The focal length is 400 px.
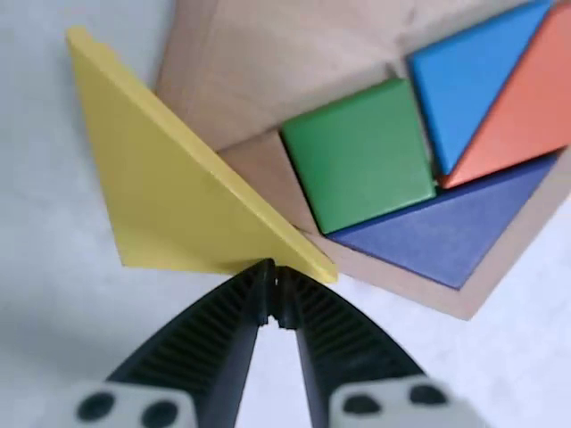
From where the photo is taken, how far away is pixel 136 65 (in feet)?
0.362

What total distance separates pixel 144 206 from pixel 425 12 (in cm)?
9.6

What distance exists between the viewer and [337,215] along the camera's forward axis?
12.0 centimetres

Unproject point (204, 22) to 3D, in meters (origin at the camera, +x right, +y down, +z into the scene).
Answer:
(-0.023, -0.049, 0.104)

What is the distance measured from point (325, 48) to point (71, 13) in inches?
2.63

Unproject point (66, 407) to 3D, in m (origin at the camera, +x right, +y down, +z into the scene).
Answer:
(-0.040, 0.034, 0.070)

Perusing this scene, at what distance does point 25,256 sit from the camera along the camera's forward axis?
137 mm

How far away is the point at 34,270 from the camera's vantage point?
139 millimetres

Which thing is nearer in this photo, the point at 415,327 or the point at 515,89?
the point at 515,89

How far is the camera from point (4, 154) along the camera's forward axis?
4.81 inches

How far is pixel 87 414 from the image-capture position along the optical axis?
2.77 inches

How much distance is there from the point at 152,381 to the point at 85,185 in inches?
2.86

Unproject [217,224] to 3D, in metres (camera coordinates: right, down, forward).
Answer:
(-0.024, 0.003, 0.122)

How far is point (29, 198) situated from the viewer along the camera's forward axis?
0.420 ft

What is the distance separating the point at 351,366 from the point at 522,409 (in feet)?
0.396

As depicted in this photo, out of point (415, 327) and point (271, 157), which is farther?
point (415, 327)

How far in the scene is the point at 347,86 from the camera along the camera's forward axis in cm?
11.2

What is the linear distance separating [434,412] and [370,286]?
0.071 meters

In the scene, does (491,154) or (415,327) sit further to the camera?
(415,327)

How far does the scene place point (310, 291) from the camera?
109 mm

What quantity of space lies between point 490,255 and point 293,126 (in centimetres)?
7.2
